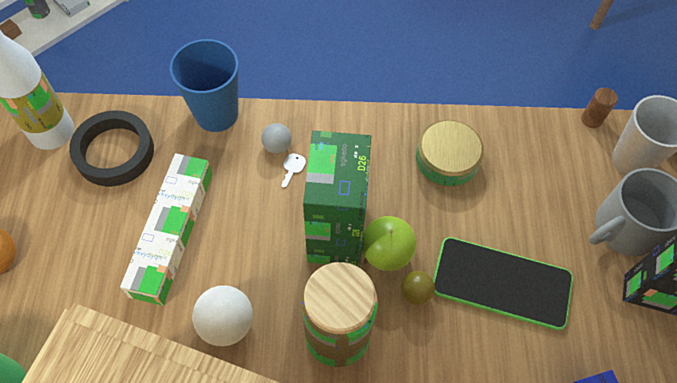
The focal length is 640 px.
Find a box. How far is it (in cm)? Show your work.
Position in the image: (336, 196)
Edges: (304, 195), (365, 201)
Apparent span = √((365 - 304)² + (201 - 195)²) = 61 px
Actual span ≈ 6.2 cm
Distance = focal length × actual span / apparent span = 640 × 6.2 / 61 = 65.0 cm
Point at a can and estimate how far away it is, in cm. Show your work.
Position in the image: (449, 152)
Edges: (416, 153), (483, 153)
Apparent span = 483 - 416 = 67 px
Actual span ≈ 8.6 cm
Distance = focal length × actual span / apparent span = 640 × 8.6 / 67 = 82.1 cm
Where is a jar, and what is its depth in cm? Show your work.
Position in the image: (338, 313)
Edges: (302, 314), (375, 314)
Apparent span = 375 - 302 = 73 px
Actual span ≈ 7.1 cm
Distance = focal length × actual span / apparent span = 640 × 7.1 / 73 = 62.2 cm
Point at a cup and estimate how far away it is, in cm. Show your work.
Position in the image: (206, 74)
Edges: (203, 39), (203, 128)
Apparent span = 128 - 39 = 89 px
Actual span ≈ 11.8 cm
Distance = focal length × actual span / apparent span = 640 × 11.8 / 89 = 84.9 cm
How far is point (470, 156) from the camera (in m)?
0.821
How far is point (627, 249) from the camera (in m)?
0.787
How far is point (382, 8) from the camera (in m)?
1.915
